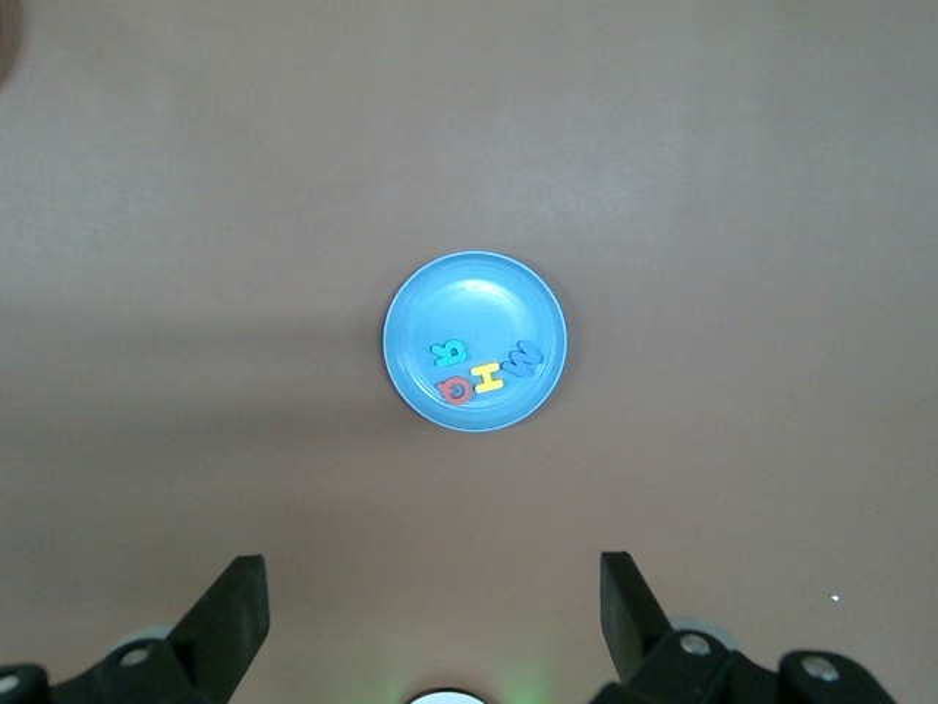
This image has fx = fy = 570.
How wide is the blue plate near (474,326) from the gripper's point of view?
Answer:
196 millimeters
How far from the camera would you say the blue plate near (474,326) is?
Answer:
625 millimeters
